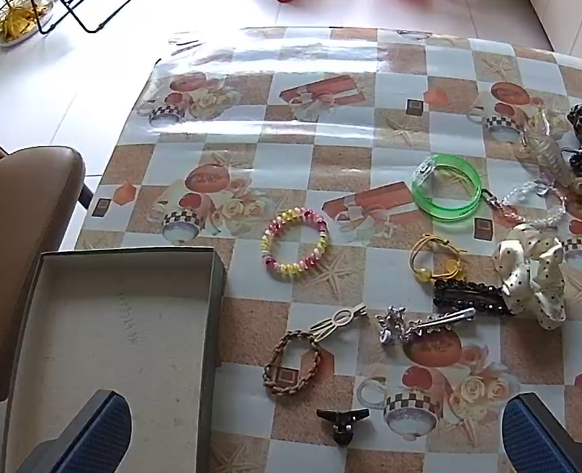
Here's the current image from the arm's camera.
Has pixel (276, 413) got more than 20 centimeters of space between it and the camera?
yes
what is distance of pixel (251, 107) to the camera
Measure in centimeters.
54.5 centimeters
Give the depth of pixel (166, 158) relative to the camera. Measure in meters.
0.524 meters
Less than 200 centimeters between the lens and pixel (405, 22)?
yes
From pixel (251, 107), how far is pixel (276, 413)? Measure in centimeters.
36.6 centimeters
